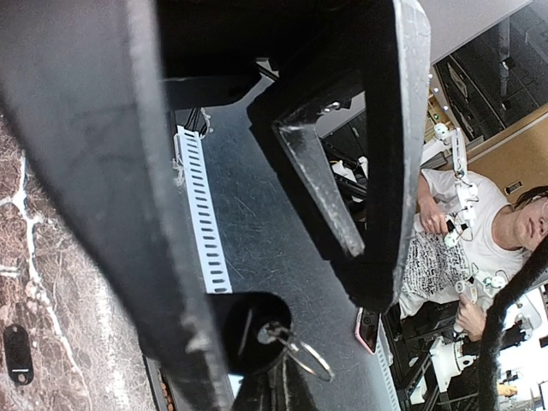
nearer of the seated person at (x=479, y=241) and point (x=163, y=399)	point (x=163, y=399)
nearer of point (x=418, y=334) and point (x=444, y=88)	point (x=418, y=334)
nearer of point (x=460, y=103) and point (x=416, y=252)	point (x=416, y=252)
